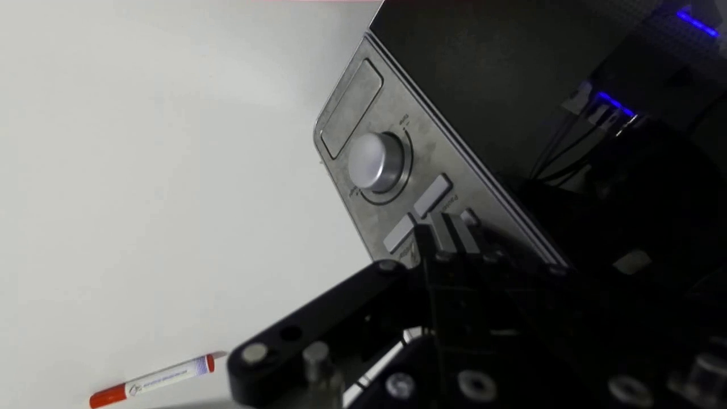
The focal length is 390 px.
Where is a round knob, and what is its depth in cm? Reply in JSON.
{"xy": [377, 154], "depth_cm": 19.8}
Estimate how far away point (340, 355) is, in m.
0.100
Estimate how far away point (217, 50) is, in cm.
21.9
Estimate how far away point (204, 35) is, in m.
0.210
